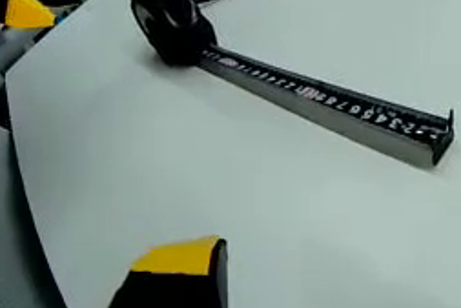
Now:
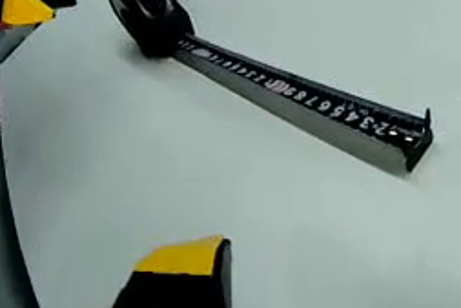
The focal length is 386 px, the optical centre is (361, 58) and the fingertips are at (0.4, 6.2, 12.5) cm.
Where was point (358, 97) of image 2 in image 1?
[385, 101]
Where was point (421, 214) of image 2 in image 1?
[436, 213]
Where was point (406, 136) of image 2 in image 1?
[431, 134]
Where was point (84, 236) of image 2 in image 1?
[105, 233]
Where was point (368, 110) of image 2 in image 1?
[396, 112]
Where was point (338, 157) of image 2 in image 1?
[363, 155]
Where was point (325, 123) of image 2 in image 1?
[354, 124]
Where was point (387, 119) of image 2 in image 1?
[413, 120]
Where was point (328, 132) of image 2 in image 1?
[357, 132]
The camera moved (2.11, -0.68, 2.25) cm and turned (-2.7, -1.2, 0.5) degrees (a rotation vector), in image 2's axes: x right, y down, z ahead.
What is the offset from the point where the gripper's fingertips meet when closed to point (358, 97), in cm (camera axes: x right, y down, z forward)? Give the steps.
Same point in image 1: (385, 101)
Lens distortion: small
Corrected for the turn = (385, 101) rotated by (2.7, 1.2, -0.5) degrees = (393, 82)
Shift in x = 393 - 358 = 35 px
Pixels from centre = 393 - 361 = 32 px
Depth = (focal length × move right - pixels from centre × move ahead) / shift = (386 × 2.11 - 32 × 2.25) / 35 = (814.46 - 72) / 35 = 742.46 / 35 = 21.2 cm
Right of the camera = (x - centre x) × depth / focal length = (358 - 361) × 21.2 / 386 = -0.2 cm
Down from the camera = (y - centre y) × depth / focal length = (97 - 58) × 21.2 / 386 = 2.1 cm
From the fingertips = (right, down, depth) - fingertips = (-0.2, 2.1, 21.2) - (0.4, 6.2, 12.5) = (-0.6, -4.1, 8.7) cm
Is that point where the fingertips would close? no
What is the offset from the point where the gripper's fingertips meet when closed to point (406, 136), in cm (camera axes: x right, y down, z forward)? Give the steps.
Same point in image 1: (431, 134)
Lens distortion: small
Corrected for the turn = (431, 134) rotated by (2.7, 1.2, -0.5) degrees = (439, 115)
Shift in x = 439 - 406 = 33 px
Pixels from centre = 439 - 361 = 78 px
Depth = (focal length × move right - pixels from centre × move ahead) / shift = (386 × 2.11 - 78 × 2.25) / 33 = (814.46 - 175.5) / 33 = 638.96 / 33 = 19.4 cm
Right of the camera = (x - centre x) × depth / focal length = (406 - 361) × 19.4 / 386 = 2.3 cm
Down from the camera = (y - centre y) × depth / focal length = (136 - 58) × 19.4 / 386 = 3.9 cm
From the fingertips = (right, down, depth) - fingertips = (2.3, 3.9, 19.4) - (0.4, 6.2, 12.5) = (1.9, -2.3, 6.9) cm
Is that point where the fingertips would close? no
